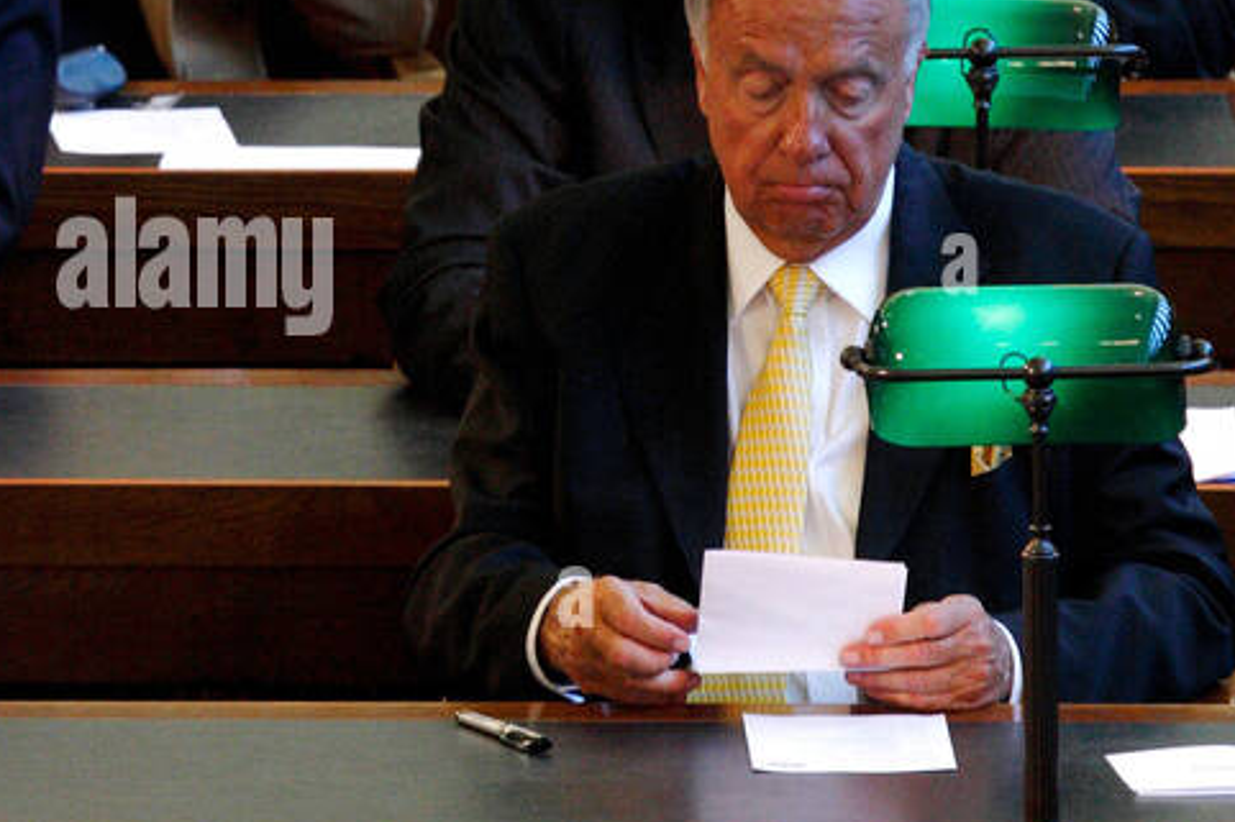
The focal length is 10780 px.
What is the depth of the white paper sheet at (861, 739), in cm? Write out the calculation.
Edges: (745, 745), (953, 745)
Real size ~ 14.1 cm
Size in the image = 953 - 745 = 208 px
Distance = focal length * real size / size in the image = 10780 * 14.1 / 208 = 730.8 cm
